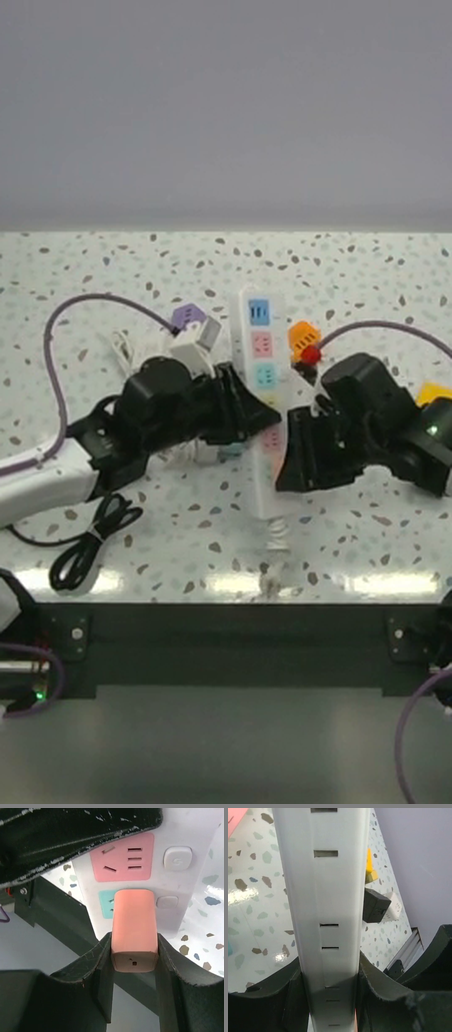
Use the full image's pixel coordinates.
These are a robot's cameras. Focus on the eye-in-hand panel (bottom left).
Between the white switch button near 177,857 and the white power strip near 193,825, how far is it? Tell me briefly.
Straight-line distance, the white power strip near 193,825 to the white switch button near 177,857: 0.018 m.
Looking at the white switch button near 177,857, how wide is it? Tell me briefly.
The span of the white switch button near 177,857 from edge to edge is 0.016 m.
what is distance of the white power strip near 193,825 to the camera
Tell me briefly.
The estimated depth of the white power strip near 193,825 from the camera is 0.098 m.
